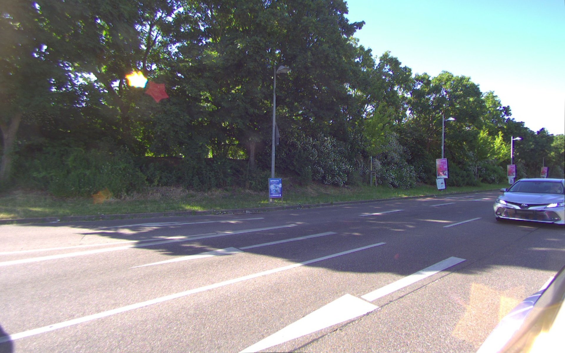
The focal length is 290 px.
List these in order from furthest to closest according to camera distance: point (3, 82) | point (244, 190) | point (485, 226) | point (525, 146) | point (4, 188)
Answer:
point (525, 146) → point (244, 190) → point (4, 188) → point (3, 82) → point (485, 226)

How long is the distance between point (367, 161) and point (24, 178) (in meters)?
22.6

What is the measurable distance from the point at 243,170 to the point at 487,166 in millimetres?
40103

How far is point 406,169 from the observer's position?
81.6 ft

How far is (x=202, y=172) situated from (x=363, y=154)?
615 inches

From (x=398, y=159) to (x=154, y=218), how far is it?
22.5 metres

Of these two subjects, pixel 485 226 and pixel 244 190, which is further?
pixel 244 190

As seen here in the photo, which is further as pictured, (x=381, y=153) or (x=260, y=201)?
(x=381, y=153)

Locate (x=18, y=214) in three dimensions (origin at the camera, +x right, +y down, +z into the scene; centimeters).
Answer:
(-788, 120, 885)

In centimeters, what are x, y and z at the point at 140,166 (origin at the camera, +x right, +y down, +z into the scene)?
(-707, -32, 1492)

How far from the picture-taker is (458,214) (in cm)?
1125

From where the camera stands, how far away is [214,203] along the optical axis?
40.4 ft

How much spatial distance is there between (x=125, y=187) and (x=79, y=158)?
2.35m

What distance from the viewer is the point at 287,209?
42.5 feet

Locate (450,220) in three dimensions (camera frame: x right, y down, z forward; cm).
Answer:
(569, 150, 969)

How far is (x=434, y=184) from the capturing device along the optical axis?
2895 cm

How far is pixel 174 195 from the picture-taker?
13150mm

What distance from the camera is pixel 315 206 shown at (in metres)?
13.9

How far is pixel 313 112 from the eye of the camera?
1510 cm

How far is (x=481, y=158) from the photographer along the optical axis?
3611 centimetres

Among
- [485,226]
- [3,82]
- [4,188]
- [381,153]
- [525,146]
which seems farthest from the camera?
[525,146]

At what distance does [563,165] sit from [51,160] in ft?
318

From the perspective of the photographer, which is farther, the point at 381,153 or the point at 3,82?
the point at 381,153
